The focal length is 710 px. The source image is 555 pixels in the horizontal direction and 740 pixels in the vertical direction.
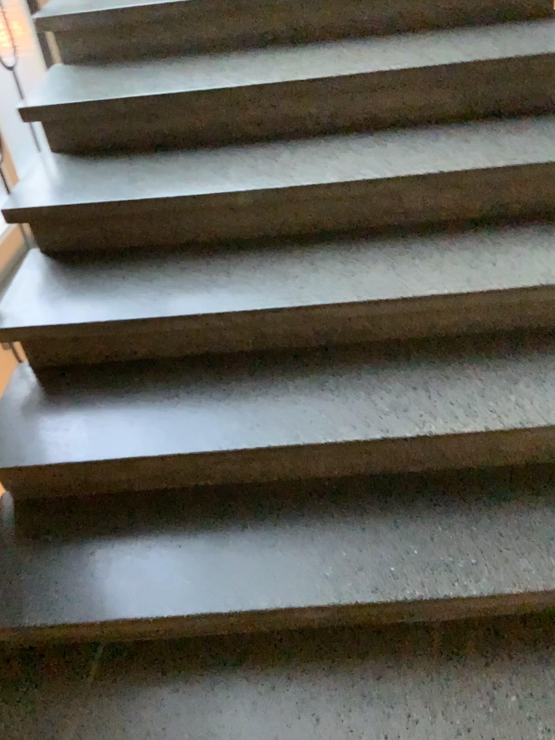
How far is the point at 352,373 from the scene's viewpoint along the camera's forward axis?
1716 millimetres

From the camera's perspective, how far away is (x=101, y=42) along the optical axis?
2210 mm

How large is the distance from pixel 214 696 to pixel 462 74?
5.48 feet

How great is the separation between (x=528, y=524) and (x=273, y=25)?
1617mm

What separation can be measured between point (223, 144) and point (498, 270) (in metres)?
0.89

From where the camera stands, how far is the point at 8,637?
1485mm

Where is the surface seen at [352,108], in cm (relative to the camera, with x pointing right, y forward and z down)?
(21, 198, -74)

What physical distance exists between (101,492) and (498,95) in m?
1.50

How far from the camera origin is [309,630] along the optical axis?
1520 millimetres

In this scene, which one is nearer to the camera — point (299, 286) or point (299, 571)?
point (299, 571)

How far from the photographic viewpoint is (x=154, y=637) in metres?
1.52

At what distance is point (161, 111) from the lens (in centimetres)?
202

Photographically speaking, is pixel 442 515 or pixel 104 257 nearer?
pixel 442 515

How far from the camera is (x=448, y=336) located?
1.77 metres

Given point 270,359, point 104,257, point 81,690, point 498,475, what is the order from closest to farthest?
point 81,690 → point 498,475 → point 270,359 → point 104,257

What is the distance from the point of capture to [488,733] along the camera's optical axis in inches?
52.6

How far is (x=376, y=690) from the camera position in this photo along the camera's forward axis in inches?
55.8

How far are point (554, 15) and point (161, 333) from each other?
1508 millimetres

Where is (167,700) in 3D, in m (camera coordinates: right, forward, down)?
(-0.22, 1.45, 0.67)

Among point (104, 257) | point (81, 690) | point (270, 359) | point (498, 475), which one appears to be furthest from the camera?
point (104, 257)

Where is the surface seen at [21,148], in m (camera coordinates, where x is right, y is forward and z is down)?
(-0.82, 2.26, -0.71)

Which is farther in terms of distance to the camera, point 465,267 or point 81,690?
point 465,267

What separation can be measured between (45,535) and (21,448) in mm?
207
